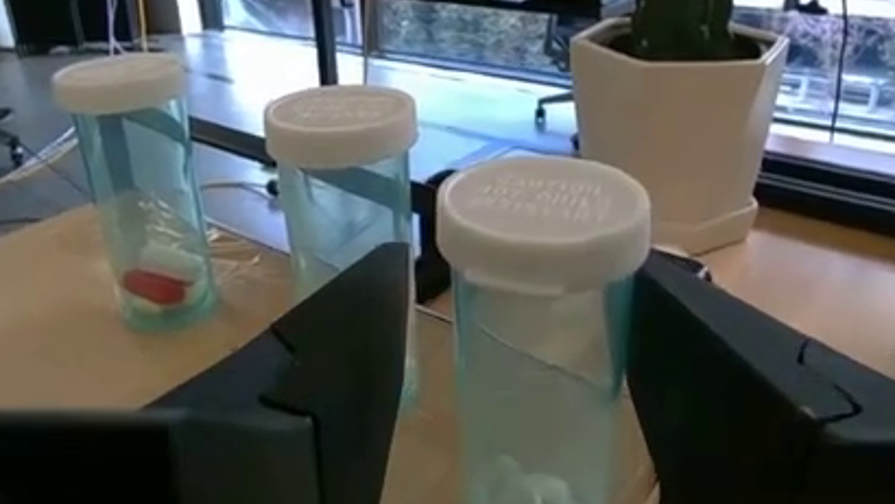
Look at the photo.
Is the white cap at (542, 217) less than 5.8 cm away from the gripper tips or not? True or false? True.
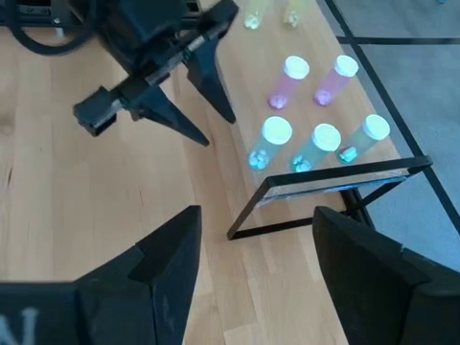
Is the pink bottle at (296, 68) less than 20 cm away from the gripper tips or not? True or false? False.
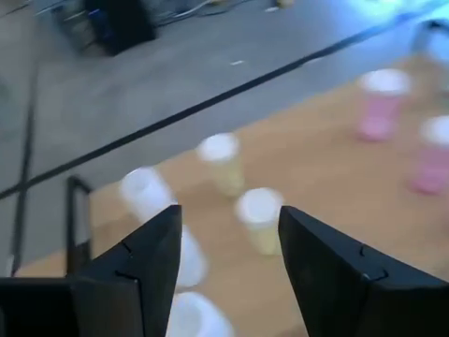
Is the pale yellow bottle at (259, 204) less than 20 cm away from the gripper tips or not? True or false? True.
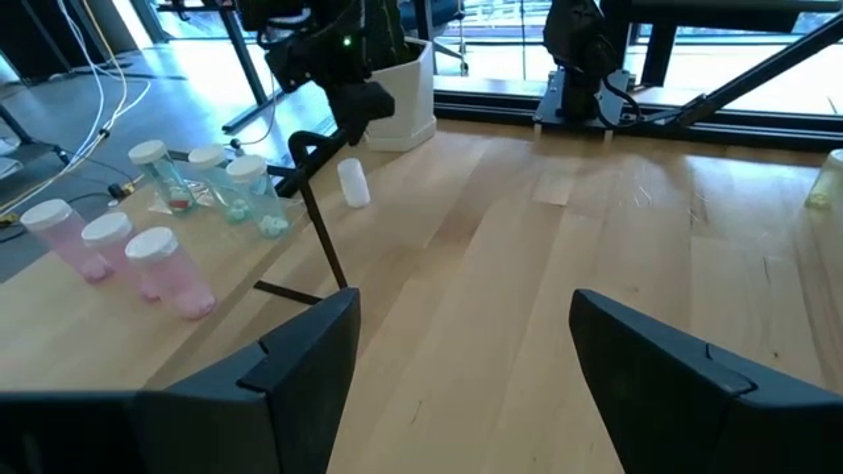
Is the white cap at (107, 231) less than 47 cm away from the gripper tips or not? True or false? True.
